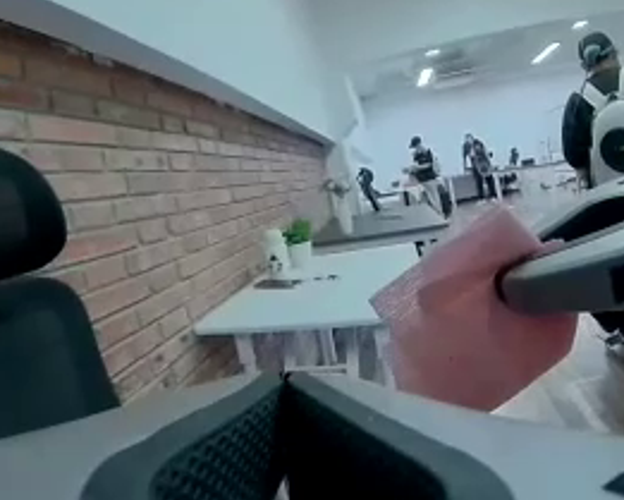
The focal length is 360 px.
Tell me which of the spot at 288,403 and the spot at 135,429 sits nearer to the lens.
Out of the spot at 288,403 and the spot at 135,429, closest to the camera is the spot at 135,429.
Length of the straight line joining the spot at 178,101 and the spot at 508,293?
The direct distance between the spot at 178,101 and the spot at 508,293 works out to 137.3 cm.
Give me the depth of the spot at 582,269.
The spot at 582,269 sits 13.6 cm from the camera.
